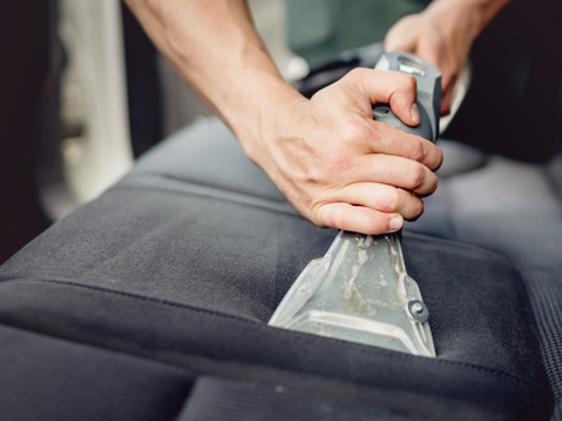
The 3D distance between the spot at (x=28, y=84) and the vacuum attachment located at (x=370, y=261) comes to 0.54 m.
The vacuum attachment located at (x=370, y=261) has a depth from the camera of 0.50 m.
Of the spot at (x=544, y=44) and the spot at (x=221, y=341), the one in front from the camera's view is the spot at (x=221, y=341).
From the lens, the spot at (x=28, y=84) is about 0.87 m away.
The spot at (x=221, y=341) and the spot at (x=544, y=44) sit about 0.59 m from each other.
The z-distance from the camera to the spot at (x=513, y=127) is 0.90 m.
